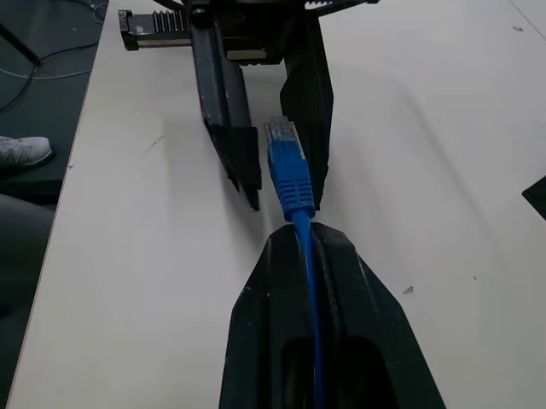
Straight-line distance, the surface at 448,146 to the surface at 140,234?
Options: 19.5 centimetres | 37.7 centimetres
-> 19.5 centimetres
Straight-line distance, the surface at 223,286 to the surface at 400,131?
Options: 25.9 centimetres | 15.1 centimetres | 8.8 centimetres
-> 15.1 centimetres
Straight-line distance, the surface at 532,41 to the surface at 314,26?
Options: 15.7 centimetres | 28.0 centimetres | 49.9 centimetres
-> 28.0 centimetres
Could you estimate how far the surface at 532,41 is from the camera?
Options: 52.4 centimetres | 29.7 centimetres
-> 29.7 centimetres
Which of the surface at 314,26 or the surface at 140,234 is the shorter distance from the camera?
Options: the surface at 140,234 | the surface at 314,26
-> the surface at 314,26
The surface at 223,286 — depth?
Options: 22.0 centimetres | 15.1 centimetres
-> 15.1 centimetres
